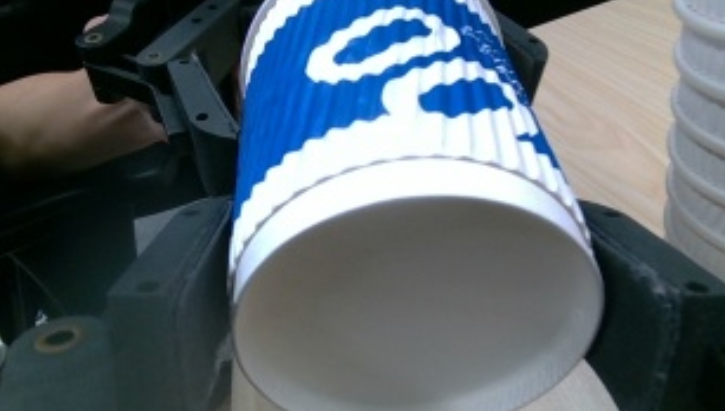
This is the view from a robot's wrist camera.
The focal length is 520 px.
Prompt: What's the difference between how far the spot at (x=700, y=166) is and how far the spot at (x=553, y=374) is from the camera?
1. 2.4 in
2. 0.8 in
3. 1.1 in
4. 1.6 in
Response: 1. 2.4 in

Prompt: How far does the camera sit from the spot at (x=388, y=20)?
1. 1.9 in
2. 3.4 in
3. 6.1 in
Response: 2. 3.4 in

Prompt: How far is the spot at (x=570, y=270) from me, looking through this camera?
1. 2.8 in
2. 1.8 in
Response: 1. 2.8 in

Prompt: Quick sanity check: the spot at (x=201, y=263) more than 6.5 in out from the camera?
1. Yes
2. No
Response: 2. No

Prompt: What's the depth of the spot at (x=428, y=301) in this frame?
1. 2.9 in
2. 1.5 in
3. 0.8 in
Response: 1. 2.9 in

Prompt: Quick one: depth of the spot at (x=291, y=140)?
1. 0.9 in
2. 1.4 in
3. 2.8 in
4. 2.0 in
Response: 3. 2.8 in

